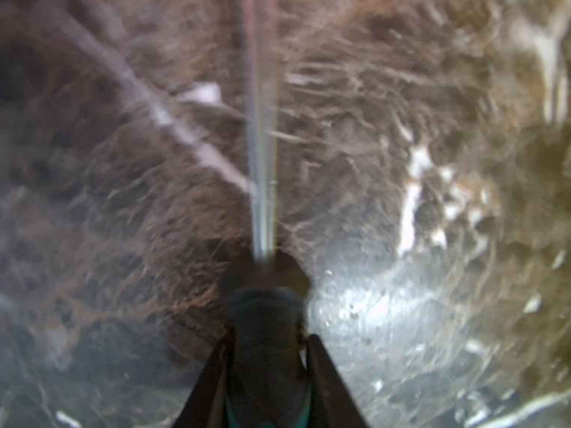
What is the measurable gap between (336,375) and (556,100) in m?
0.117

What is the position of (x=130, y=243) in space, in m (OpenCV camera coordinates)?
(-0.052, 0.009, 0.082)

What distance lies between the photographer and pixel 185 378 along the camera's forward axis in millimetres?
94

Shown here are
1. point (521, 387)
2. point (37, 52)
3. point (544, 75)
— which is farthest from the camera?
point (521, 387)

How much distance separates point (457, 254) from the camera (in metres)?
0.099

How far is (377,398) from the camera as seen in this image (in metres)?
0.106

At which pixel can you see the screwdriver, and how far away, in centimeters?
(263,205), 8.6 centimeters

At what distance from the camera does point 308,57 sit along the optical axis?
8.0 centimetres

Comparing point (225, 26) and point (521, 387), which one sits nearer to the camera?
point (225, 26)

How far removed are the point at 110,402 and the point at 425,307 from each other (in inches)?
4.87

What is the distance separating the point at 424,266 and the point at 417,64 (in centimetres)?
6.7

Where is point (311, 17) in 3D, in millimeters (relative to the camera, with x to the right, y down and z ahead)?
(8, -57, 78)

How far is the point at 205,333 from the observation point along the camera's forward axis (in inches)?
3.62

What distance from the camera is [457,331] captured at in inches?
4.14

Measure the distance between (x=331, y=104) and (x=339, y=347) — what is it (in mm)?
83

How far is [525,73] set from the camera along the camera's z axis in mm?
91

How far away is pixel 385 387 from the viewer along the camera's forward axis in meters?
0.105

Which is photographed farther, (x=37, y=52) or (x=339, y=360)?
(x=339, y=360)
